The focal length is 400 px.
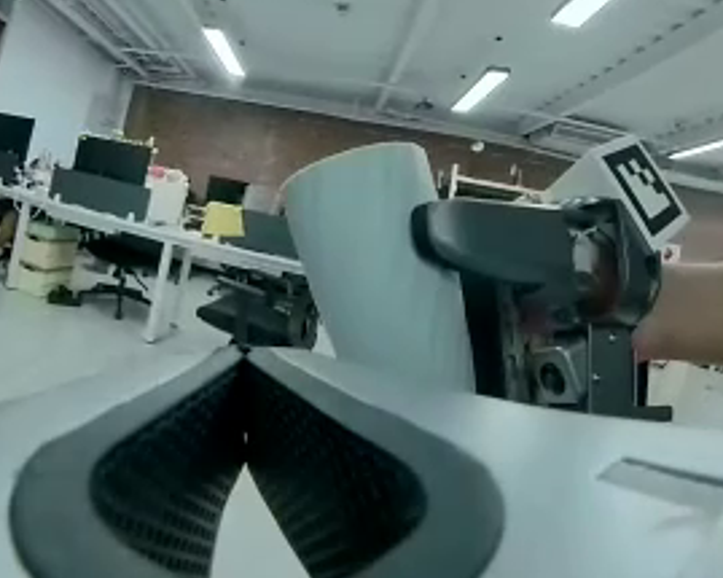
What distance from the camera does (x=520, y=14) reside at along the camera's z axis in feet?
8.890

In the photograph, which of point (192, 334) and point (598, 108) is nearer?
point (192, 334)

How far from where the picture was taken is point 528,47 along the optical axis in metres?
3.211

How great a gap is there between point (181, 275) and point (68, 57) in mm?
3032

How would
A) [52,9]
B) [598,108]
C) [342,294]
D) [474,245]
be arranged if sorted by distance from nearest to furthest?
[474,245] → [342,294] → [52,9] → [598,108]

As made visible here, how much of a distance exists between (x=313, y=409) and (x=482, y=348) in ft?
0.547

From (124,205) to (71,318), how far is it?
0.887m

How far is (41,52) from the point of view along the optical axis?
9.059 feet

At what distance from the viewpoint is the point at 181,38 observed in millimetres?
3429

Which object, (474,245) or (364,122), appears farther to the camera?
(364,122)

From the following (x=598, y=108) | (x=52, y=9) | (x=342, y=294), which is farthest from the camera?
(x=598, y=108)

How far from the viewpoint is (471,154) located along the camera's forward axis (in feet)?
15.383

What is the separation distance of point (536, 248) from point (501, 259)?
0.020 metres

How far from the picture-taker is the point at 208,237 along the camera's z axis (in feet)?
8.073

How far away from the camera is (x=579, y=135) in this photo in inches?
182.81

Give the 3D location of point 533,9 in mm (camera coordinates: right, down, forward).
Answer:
(1442, -1961, 2612)

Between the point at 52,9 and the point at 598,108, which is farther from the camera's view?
the point at 598,108

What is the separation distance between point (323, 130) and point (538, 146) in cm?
263.1

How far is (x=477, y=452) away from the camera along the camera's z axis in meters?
0.070

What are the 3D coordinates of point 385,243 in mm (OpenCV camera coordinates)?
(12, -22, 202)

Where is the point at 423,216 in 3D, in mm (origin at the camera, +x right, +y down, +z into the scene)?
(30, -33, 194)

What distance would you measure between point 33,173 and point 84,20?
6.537 feet

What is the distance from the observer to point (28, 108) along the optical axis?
2913mm
